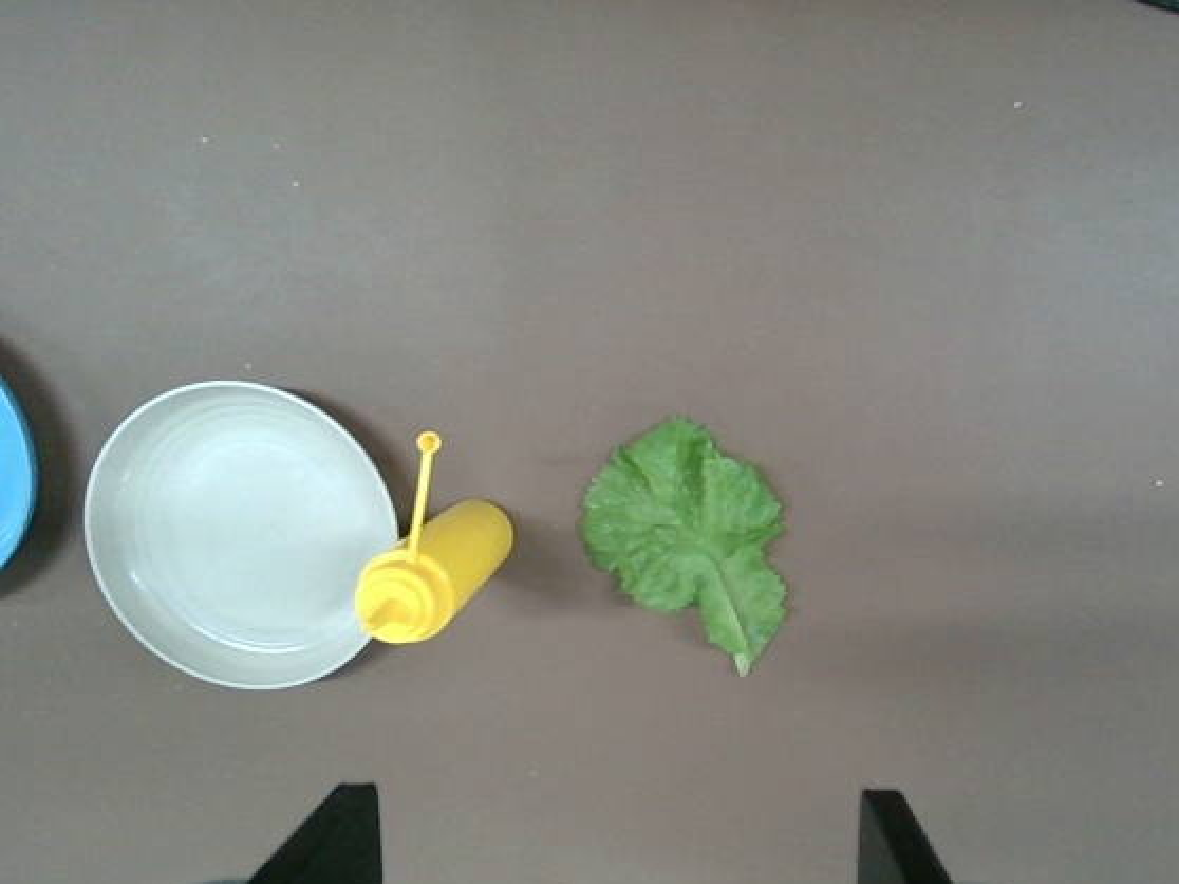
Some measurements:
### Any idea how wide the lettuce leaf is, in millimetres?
It's about 141 mm across.

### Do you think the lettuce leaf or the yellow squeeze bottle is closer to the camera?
Looks like the yellow squeeze bottle.

